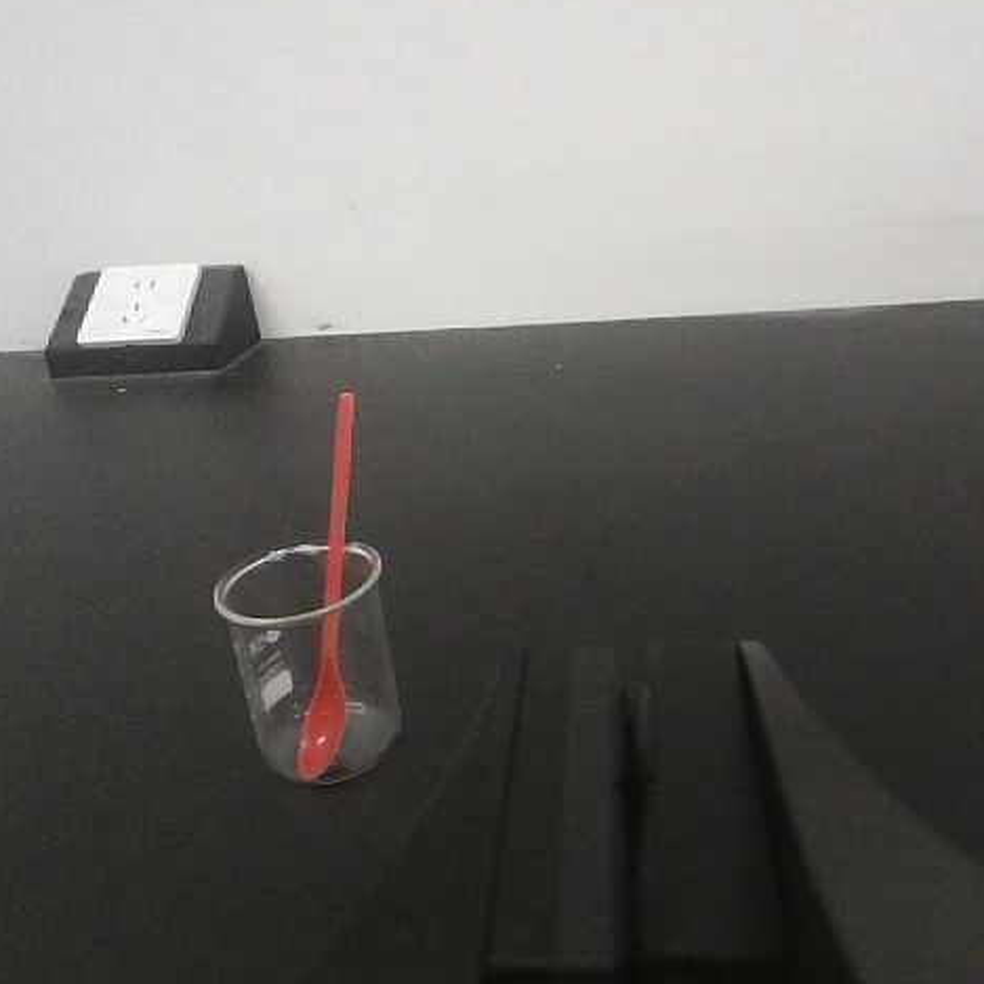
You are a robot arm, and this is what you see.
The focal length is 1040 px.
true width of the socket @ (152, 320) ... 8.6 cm
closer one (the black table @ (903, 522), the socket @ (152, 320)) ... the black table
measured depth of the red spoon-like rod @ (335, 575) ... 39.0 cm
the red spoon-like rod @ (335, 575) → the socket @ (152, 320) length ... 56.2 cm
